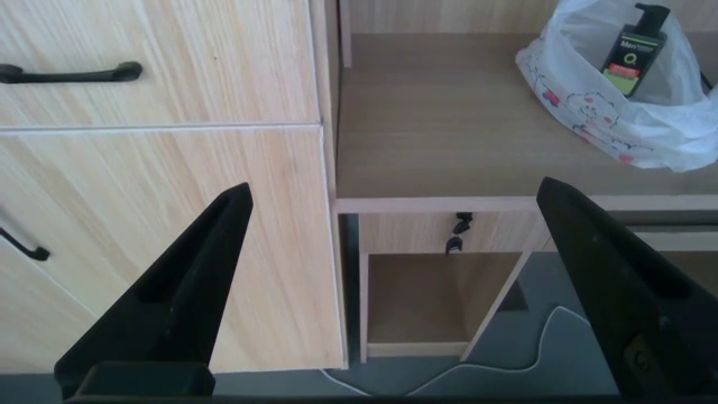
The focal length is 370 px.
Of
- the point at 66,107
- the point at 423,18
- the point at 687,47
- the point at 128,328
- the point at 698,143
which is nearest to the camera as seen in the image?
the point at 128,328

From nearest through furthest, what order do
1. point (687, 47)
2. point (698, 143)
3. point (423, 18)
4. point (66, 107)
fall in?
point (66, 107) → point (698, 143) → point (687, 47) → point (423, 18)

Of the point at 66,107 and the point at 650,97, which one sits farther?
the point at 650,97

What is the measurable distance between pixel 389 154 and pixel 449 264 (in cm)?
61.3

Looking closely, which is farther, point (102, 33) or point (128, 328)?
point (102, 33)

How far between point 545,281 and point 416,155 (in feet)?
2.82

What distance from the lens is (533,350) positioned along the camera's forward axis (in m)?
1.03

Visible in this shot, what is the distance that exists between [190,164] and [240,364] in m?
0.70

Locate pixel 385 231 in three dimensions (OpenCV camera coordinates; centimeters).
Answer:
(3.8, 3.2, 54.5)

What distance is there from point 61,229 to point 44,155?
15.9 centimetres

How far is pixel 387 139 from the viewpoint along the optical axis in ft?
1.79

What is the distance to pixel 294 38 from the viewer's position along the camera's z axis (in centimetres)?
32.4

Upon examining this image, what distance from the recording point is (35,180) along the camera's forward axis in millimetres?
466

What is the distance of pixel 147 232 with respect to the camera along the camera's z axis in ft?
1.79

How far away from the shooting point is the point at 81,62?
13.53 inches

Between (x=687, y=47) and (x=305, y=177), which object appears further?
(x=687, y=47)

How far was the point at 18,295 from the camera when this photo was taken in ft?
2.31

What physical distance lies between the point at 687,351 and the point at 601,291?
0.085 feet

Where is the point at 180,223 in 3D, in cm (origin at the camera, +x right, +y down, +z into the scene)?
(-25.4, 1.9, 52.4)

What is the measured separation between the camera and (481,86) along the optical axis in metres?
0.64

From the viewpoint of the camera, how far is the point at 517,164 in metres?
0.51

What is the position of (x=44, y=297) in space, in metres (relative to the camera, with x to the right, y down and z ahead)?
(-0.605, 0.167, 0.708)

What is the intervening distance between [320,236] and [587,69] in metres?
0.44
